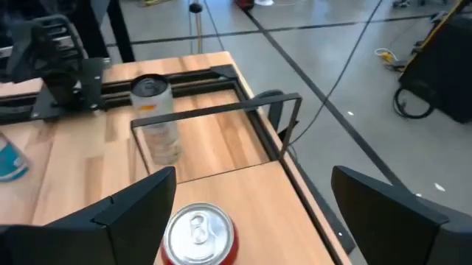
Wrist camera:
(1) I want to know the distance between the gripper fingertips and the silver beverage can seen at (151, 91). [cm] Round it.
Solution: 26
